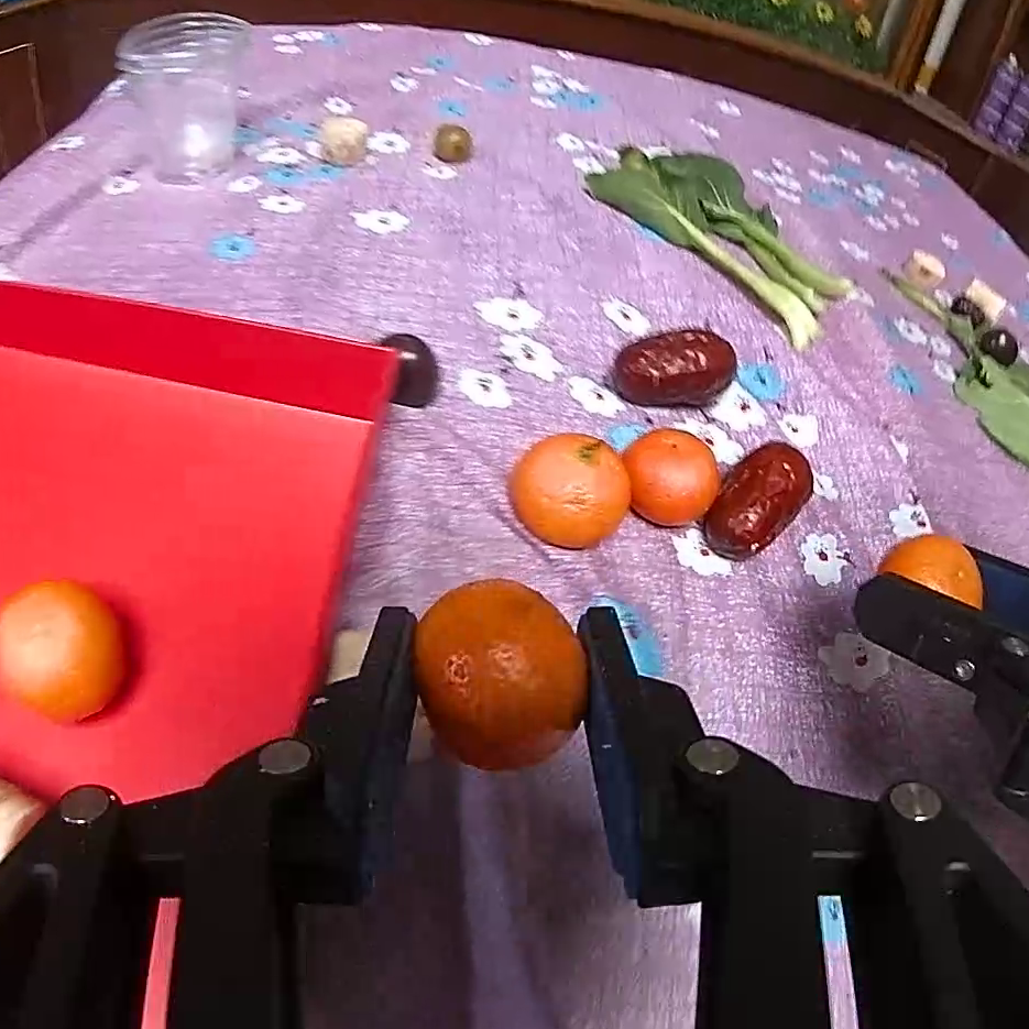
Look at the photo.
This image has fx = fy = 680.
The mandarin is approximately three centimetres in width.
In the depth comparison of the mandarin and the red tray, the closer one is the mandarin.
